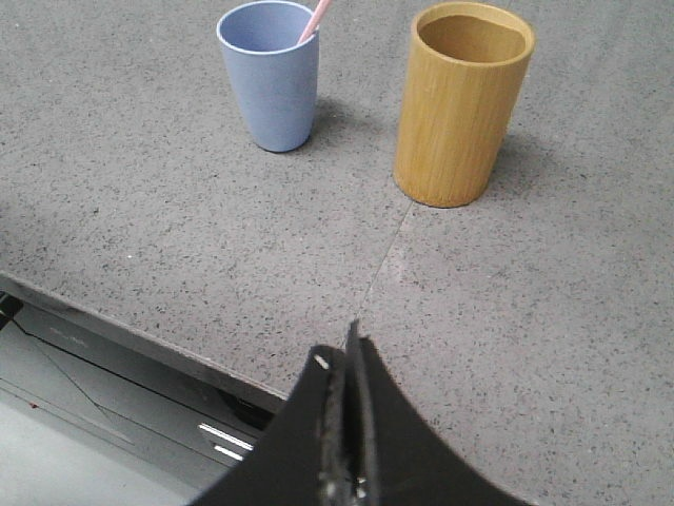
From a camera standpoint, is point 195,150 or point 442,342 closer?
point 442,342

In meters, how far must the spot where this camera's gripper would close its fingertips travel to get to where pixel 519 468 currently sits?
0.230

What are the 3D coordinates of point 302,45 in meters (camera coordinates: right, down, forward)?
(-0.023, -0.143, 0.382)

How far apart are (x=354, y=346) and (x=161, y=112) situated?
0.449 m

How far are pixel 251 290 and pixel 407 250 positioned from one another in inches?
4.78

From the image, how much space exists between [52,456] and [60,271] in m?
0.892

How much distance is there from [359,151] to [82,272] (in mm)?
247

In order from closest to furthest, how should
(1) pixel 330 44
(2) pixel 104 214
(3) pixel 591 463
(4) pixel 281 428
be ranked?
(4) pixel 281 428
(3) pixel 591 463
(2) pixel 104 214
(1) pixel 330 44

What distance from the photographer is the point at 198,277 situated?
0.381 m

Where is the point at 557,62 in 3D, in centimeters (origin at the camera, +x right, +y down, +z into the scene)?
(23.6, -18.8, 55.2)

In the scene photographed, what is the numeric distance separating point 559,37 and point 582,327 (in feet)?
1.231

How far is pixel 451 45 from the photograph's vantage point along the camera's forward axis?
1.277 ft

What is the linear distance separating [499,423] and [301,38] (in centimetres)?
30.2

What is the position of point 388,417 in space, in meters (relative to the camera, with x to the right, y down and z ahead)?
(0.009, 0.028, 0.082)

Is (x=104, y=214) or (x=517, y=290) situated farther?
(x=104, y=214)

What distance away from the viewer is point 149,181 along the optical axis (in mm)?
445

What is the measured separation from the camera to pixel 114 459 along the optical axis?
42.08 inches

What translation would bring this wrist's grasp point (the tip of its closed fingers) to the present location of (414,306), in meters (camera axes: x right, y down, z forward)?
(0.054, 0.014, 0.249)

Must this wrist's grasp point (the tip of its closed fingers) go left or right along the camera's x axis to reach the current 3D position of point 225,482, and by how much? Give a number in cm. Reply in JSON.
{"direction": "left", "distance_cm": 1.7}

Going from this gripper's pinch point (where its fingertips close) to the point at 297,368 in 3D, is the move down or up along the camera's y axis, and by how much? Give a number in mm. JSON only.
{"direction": "down", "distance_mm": 51}

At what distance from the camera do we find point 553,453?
0.303 metres

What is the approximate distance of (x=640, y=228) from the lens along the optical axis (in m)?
0.409

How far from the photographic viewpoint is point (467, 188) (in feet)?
1.339

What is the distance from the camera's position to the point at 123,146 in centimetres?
47.4

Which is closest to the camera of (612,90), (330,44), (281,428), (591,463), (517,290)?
(281,428)

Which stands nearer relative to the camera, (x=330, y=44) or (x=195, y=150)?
(x=195, y=150)

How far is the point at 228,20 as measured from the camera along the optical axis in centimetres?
40.8
